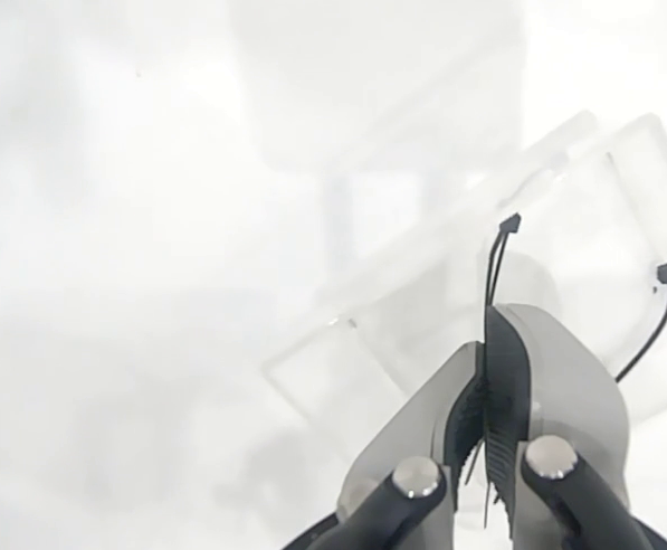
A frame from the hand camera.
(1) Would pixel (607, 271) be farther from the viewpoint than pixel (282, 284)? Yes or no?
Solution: No.
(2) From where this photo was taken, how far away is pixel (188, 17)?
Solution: 138 millimeters.
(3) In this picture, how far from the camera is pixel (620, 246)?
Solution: 120 millimeters.
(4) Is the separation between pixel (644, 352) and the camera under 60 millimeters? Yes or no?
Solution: No.
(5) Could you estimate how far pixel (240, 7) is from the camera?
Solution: 134 millimeters.
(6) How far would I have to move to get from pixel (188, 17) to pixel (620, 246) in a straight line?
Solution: 118 millimeters.
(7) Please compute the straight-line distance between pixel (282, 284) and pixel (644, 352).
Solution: 106 millimeters.
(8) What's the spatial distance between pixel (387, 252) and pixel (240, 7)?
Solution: 64 millimeters.
